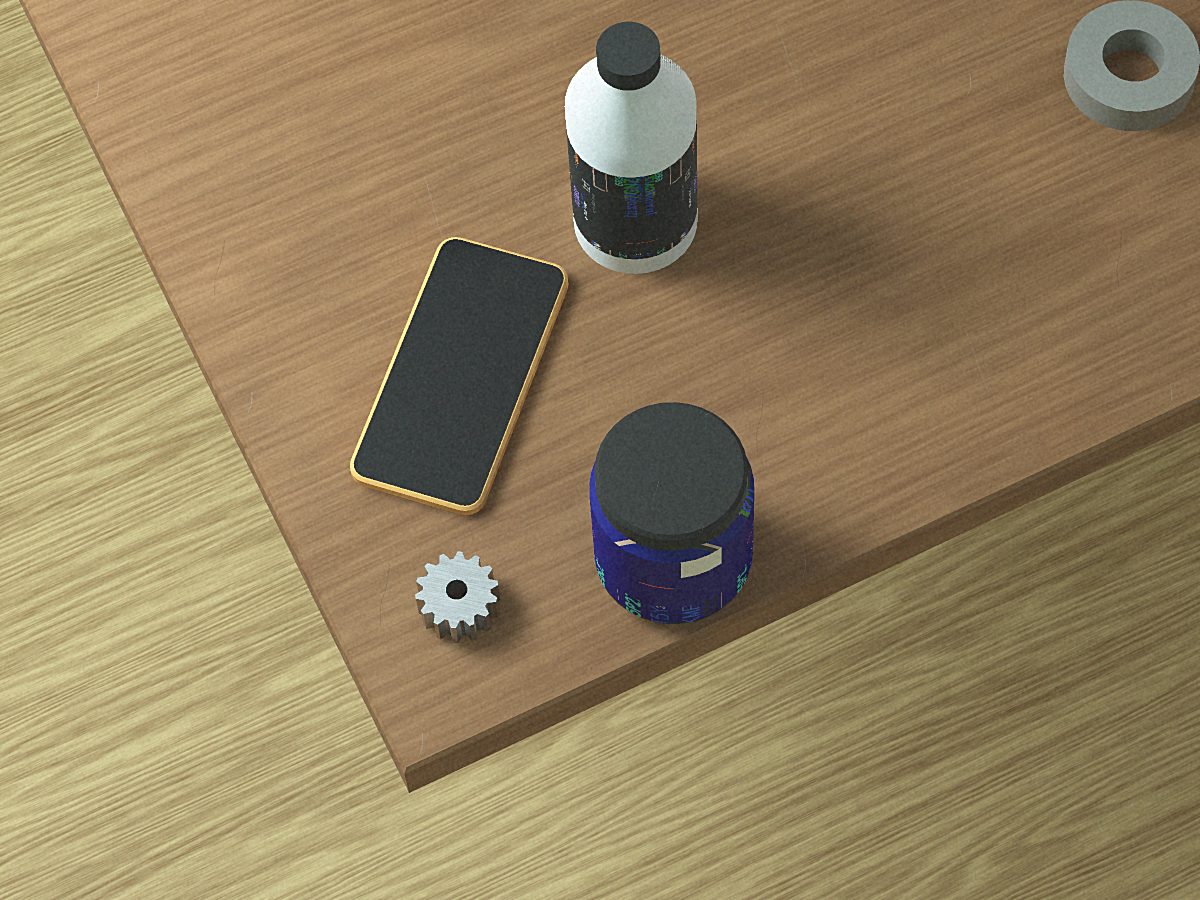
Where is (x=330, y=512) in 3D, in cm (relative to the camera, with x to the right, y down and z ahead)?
(-13.2, 3.1, 157.5)

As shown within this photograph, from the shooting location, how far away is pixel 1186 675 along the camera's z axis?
228.9cm

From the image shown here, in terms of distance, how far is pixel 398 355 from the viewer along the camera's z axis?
5.257ft

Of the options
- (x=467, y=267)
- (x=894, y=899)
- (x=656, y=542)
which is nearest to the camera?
(x=656, y=542)

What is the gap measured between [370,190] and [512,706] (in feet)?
0.972

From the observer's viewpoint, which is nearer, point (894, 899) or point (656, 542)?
point (656, 542)

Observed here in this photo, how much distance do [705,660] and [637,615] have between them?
2.540ft

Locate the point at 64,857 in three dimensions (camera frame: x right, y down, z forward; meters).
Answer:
(-0.376, 0.286, 2.256)

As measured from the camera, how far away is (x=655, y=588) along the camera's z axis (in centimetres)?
150.0

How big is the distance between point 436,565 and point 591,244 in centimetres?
19.3

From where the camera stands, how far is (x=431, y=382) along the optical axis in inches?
62.80

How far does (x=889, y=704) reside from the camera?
90.03 inches

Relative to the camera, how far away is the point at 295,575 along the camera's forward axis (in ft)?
7.697

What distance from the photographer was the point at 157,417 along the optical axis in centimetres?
240.7

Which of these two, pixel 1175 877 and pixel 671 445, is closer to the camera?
pixel 671 445

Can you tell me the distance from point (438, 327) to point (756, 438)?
6.67 inches

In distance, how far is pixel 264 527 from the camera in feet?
7.756
